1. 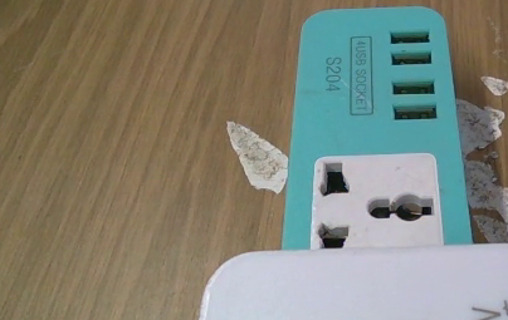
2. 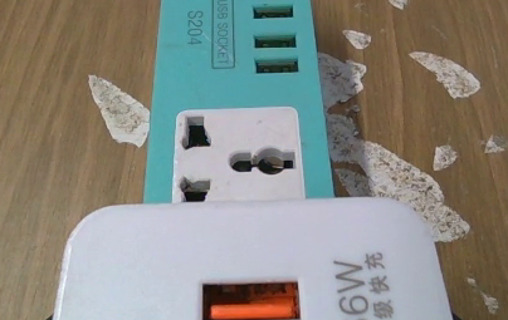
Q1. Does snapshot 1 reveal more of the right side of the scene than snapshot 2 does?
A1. no

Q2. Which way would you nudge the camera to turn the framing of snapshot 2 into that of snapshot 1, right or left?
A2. left

